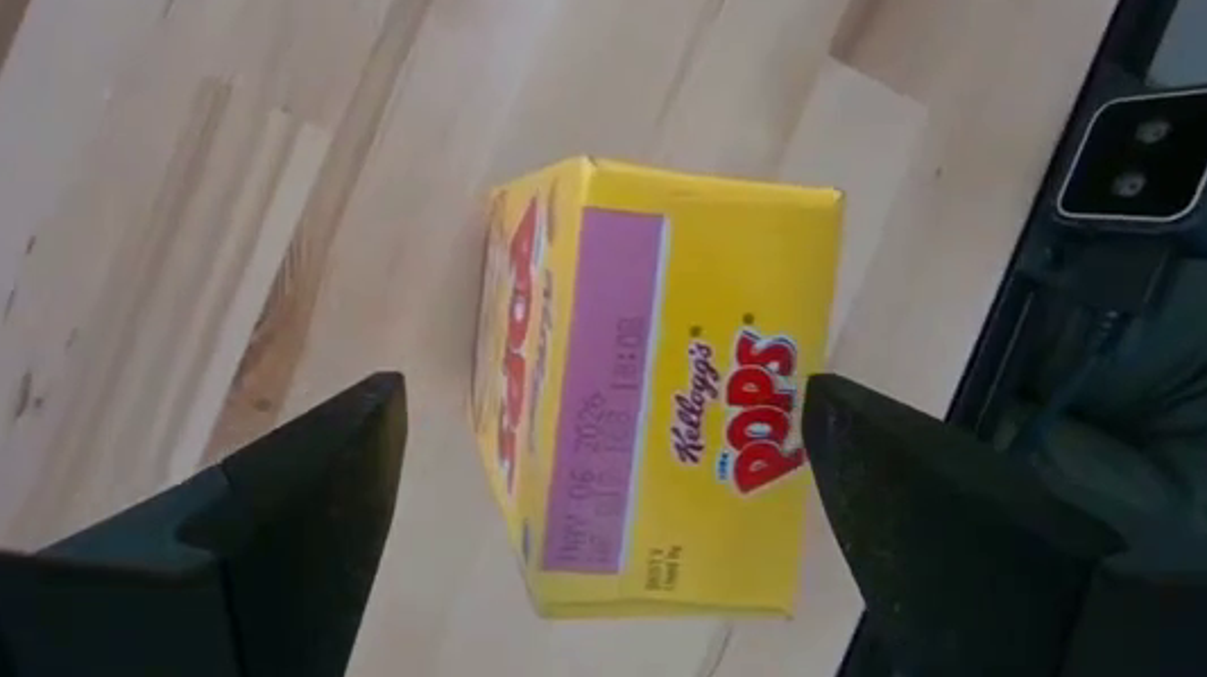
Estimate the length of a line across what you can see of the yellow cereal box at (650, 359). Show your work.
Real span ≈ 6.3 cm
Edge pixels: (625, 615), (669, 174)
Apparent span = √((669 - 625)² + (615 - 174)²) = 443 px
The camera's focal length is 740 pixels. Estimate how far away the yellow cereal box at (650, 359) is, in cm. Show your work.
Distance = focal length · real span / apparent span = 740 · 6.3 / 443 = 10.5 cm
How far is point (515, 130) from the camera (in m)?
0.224
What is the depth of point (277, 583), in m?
0.066
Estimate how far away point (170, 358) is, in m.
0.212
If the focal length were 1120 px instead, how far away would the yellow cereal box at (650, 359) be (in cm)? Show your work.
Distance = focal length · real span / apparent span = 1120 · 6.3 / 443 = 15.9 cm
